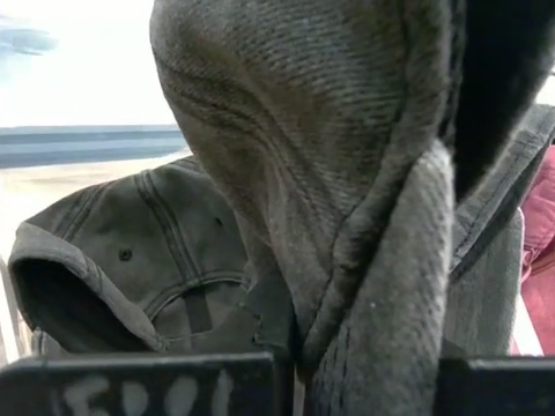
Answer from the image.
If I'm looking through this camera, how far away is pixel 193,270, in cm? 26.4 cm or so.
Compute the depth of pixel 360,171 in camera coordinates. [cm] Somewhere near 6.6 cm.
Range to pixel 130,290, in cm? Close to 24.9 cm.
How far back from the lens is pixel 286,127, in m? 0.072 m or so.
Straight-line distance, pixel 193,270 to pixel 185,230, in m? Approximately 0.029 m.
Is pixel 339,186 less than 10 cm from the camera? yes
